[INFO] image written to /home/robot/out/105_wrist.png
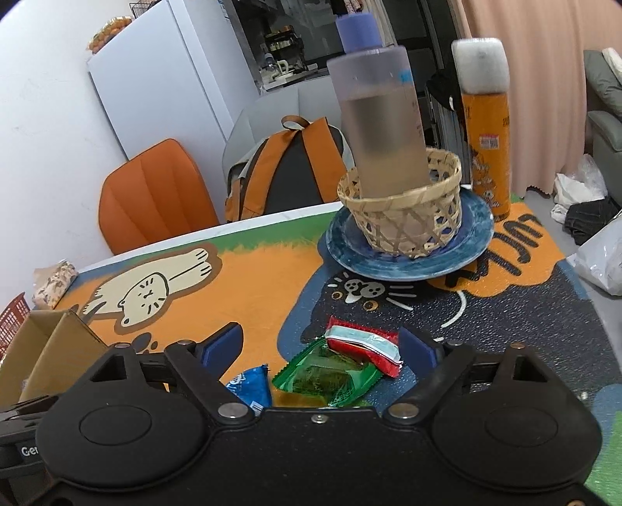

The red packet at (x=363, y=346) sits 0.191 m from the camera.
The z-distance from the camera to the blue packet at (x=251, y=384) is 0.177 m.
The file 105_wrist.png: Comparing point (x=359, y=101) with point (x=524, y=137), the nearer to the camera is point (x=359, y=101).
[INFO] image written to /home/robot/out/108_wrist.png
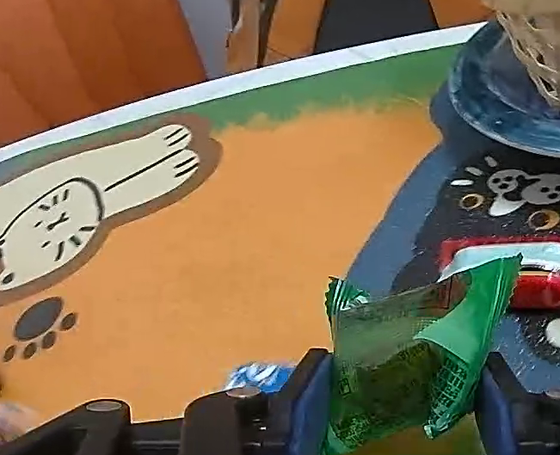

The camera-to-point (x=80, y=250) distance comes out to 0.383 m.
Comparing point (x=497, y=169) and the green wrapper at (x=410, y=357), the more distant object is point (x=497, y=169).
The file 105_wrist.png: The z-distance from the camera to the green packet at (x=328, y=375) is 0.169 m.
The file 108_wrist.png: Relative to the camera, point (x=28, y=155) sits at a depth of 0.573 m.
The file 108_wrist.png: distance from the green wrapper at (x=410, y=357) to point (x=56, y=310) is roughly 0.263 m
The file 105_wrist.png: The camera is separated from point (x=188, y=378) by 0.068 m.
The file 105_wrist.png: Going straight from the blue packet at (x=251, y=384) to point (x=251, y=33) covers 3.115 m.
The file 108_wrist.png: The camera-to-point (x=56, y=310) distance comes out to 0.344 m.
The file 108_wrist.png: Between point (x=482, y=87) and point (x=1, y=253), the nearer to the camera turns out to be point (x=482, y=87).
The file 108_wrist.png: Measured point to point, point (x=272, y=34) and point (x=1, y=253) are 0.386 m apart.
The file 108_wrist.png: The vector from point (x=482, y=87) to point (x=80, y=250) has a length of 0.252 m.
